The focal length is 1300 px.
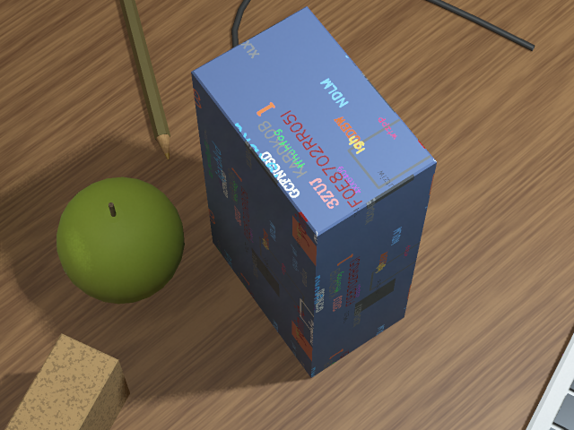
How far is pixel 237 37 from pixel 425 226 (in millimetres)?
151

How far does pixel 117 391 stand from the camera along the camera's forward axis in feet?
1.983

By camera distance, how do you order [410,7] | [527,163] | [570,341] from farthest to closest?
[410,7], [527,163], [570,341]

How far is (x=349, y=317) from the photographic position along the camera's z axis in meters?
0.591

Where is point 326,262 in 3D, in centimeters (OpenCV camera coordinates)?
(1.5, 1.9, 51.5)

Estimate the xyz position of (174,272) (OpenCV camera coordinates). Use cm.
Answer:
(-5.4, 2.8, 63.0)

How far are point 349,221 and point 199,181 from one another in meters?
0.199

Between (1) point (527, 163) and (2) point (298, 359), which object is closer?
(2) point (298, 359)

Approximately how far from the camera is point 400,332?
64.3 centimetres

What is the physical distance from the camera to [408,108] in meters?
0.699

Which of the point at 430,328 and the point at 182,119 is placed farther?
the point at 182,119

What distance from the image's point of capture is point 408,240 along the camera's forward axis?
1.820 ft

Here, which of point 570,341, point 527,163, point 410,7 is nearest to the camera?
point 570,341

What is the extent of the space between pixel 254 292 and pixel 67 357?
10.3cm

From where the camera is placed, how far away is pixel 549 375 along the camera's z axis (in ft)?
2.076

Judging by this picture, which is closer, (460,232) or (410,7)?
(460,232)

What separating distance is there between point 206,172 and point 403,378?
0.465 ft

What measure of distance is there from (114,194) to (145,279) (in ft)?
0.139

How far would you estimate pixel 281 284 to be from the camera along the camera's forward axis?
58.1 centimetres

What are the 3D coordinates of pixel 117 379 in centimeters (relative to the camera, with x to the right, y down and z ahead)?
(-7.8, 7.5, 59.7)

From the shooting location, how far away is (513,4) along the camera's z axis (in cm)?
72.9

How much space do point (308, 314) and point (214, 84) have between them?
11.4 cm

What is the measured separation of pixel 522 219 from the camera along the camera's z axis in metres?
0.670
